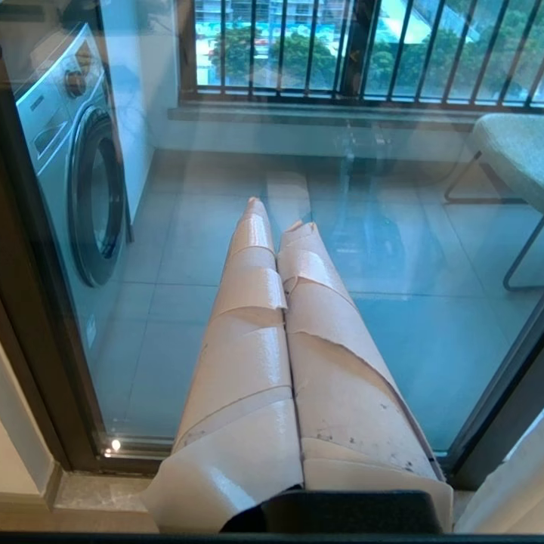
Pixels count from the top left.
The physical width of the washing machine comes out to 118 mm.
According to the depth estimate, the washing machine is 595 mm from the camera.
